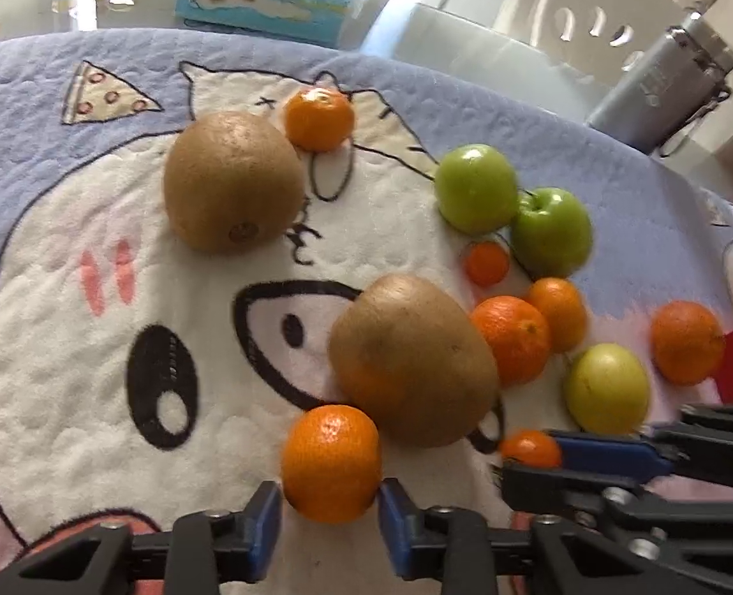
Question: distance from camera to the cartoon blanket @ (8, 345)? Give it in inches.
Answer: About 5.6in.

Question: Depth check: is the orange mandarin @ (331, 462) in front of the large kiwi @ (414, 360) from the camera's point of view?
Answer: Yes.

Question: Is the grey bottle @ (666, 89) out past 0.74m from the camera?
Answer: No.

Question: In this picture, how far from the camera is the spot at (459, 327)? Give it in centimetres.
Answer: About 16.8cm.

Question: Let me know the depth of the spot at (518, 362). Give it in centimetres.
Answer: About 20.0cm.

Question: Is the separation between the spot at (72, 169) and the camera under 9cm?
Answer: No.

